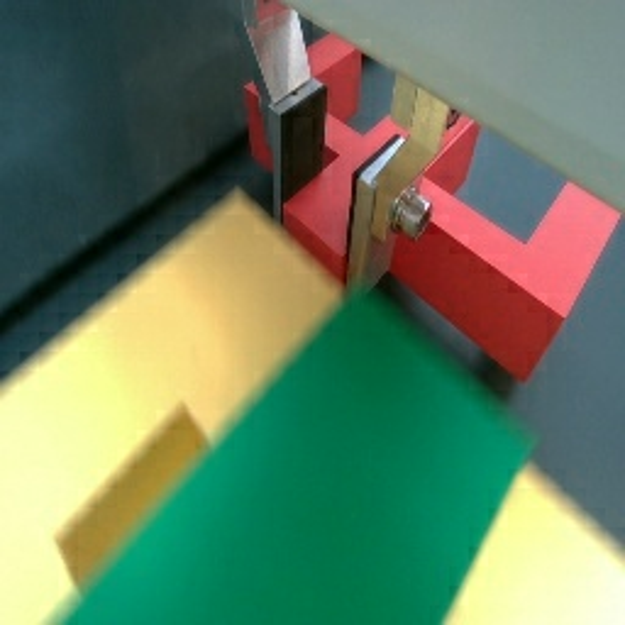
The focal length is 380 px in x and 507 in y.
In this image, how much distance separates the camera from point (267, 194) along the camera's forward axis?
0.208 meters

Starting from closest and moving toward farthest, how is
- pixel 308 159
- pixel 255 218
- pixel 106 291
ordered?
1. pixel 255 218
2. pixel 308 159
3. pixel 106 291

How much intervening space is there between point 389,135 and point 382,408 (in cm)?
12.6

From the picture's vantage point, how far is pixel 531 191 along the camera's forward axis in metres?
0.209

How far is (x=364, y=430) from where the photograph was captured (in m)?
0.060

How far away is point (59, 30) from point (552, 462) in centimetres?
24.5

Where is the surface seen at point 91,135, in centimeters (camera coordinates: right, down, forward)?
(-10.0, -6.3, 17.7)

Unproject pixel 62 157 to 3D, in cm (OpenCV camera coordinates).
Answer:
(-10.9, -5.3, 17.1)

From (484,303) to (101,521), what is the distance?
0.125 metres

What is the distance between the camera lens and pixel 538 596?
73 millimetres

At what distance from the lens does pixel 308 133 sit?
0.138 meters

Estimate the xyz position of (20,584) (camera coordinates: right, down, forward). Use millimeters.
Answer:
(-56, 40, 74)

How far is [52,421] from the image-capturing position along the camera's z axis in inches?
3.53

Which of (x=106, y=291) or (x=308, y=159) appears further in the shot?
(x=106, y=291)

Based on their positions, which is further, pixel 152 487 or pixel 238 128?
pixel 238 128

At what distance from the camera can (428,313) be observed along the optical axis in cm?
17.1

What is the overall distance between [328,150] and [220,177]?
7.7 cm

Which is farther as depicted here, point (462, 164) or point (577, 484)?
point (462, 164)

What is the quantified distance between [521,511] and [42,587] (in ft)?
0.321

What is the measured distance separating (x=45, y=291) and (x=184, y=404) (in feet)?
0.421

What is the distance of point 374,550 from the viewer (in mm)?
52

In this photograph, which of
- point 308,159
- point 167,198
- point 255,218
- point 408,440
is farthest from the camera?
point 167,198

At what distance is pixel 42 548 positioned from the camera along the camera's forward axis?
0.077 m
